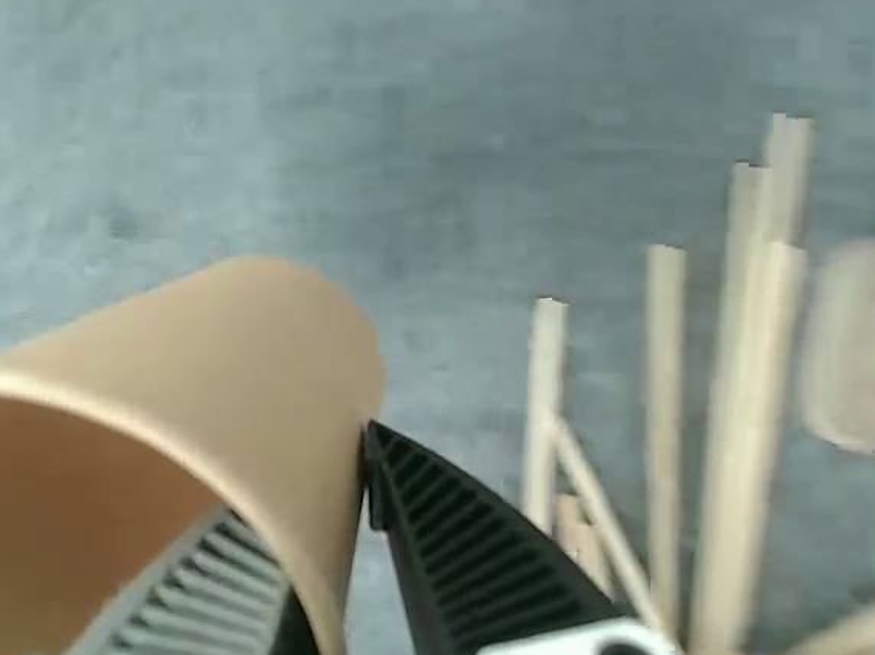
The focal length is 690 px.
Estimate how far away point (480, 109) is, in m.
0.241
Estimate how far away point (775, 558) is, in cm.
24.5
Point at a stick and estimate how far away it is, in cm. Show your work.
Location: (666, 262)
Endpoints: (659, 610), (666, 246)
Size in pixels = √((666 − 659)² + (610 − 246)²) = 364 px
True size ≈ 12.9 cm
Distance = focal length × true size ÷ size in pixels = 690 × 12.9 ÷ 364 = 24.5 cm
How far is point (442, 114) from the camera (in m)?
0.241
